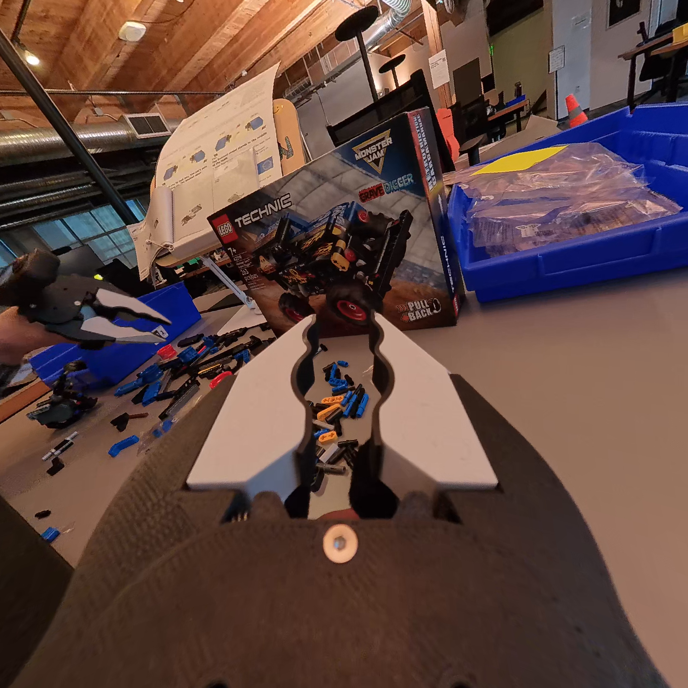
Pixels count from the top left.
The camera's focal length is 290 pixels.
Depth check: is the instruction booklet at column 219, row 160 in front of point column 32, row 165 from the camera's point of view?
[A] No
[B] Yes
B

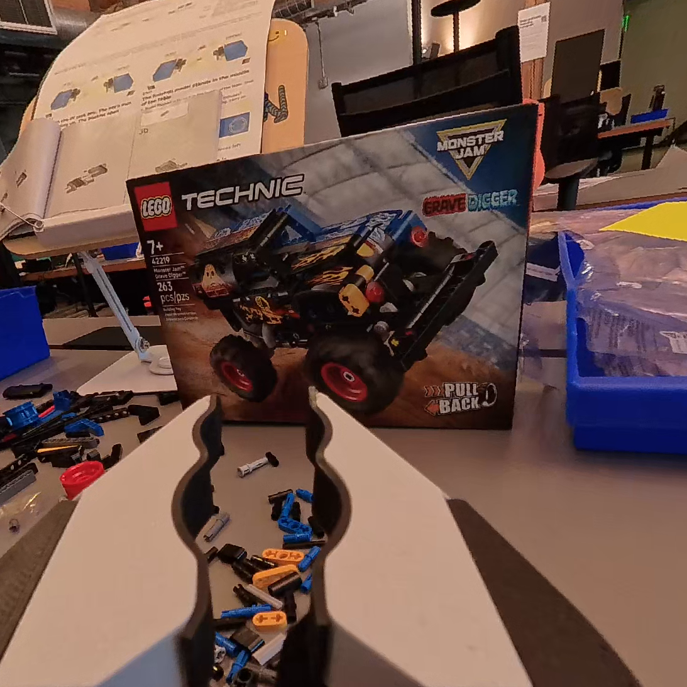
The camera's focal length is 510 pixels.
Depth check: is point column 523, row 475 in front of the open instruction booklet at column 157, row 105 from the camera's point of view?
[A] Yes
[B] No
A

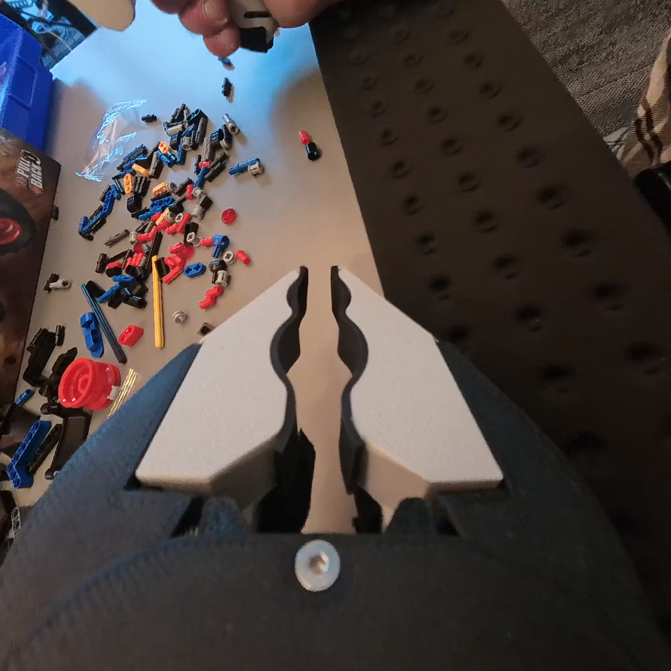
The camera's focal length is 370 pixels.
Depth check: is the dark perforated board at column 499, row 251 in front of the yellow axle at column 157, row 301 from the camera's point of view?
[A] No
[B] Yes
B

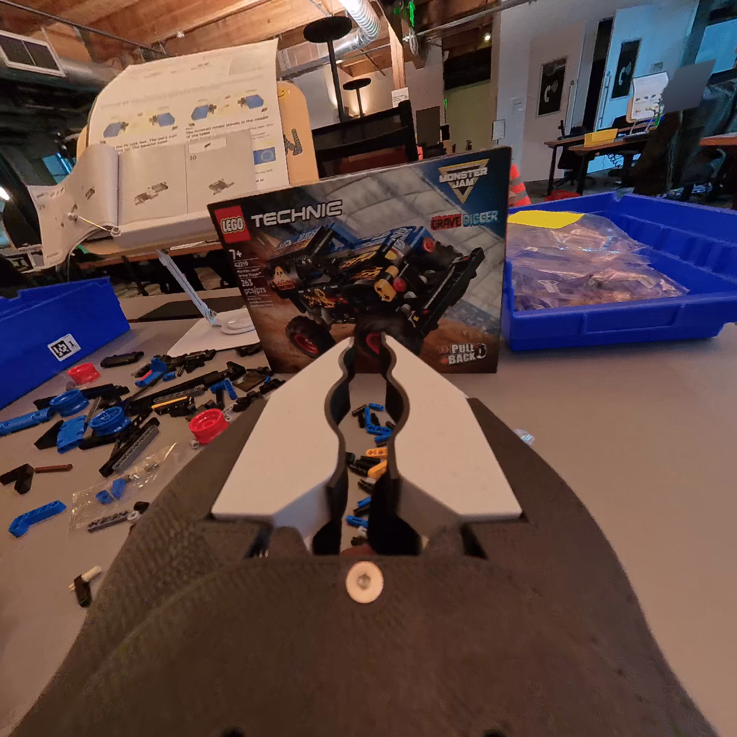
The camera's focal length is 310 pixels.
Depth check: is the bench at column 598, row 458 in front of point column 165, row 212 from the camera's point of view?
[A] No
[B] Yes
B

